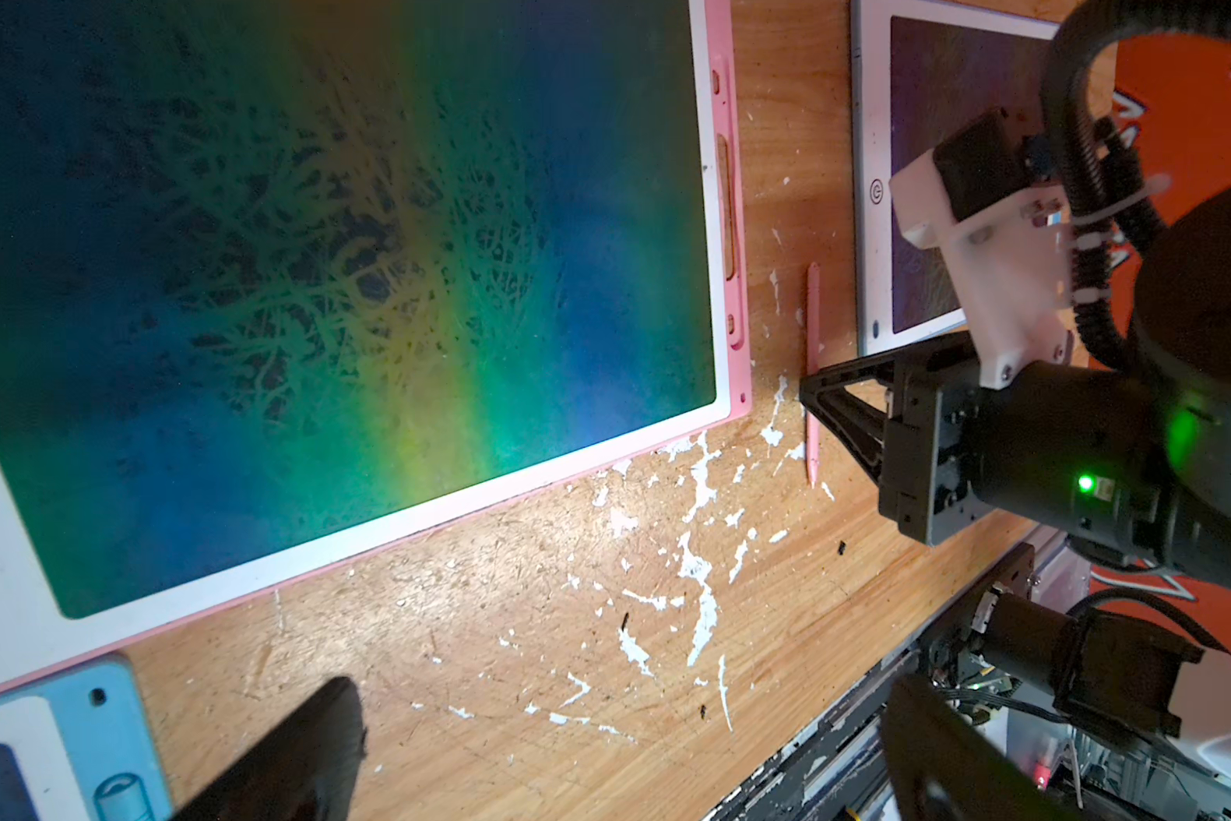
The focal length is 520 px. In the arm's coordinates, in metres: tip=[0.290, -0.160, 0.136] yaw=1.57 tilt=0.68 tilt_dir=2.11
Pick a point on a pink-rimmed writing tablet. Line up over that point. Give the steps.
Pink-rimmed writing tablet: pixel (270, 276)
Spot straight below the gripper: (441, 520)
Error right in the picture ≈ -0.045 m
Error up in the picture ≈ 0.078 m
Picture right, in the arm's axes = (cos(yaw), sin(yaw)) = (cos(1.57), sin(1.57)) = (0.001, 1.000)
Picture up, in the arm's axes = (-sin(yaw), cos(yaw)) = (-1.000, 0.001)
Move = error right × picture right + error up × picture up = -0.045 × (0.001, 1.000) + 0.078 × (-1.000, 0.001) = (-0.078, -0.045) m
Target = tip + move = (0.290, -0.160) + (-0.078, -0.045) = (0.212, -0.205) m
Length of the move = √((-0.078)² + (-0.045)²) = 0.090 m
Lined up to begin with (within 0.02 m)? 0.090 ≥ 0.02, so no
